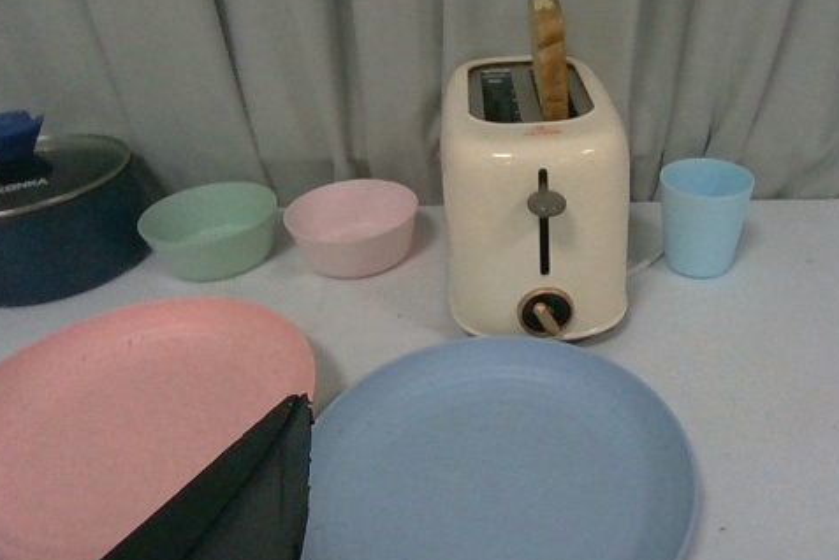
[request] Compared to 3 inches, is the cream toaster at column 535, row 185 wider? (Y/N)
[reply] Y
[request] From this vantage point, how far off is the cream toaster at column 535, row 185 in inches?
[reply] 17.7 inches
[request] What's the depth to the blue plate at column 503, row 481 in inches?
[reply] 16.3 inches
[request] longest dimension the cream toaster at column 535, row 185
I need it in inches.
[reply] 7.5 inches
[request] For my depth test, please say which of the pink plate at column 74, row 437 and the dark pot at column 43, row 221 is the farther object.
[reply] The dark pot
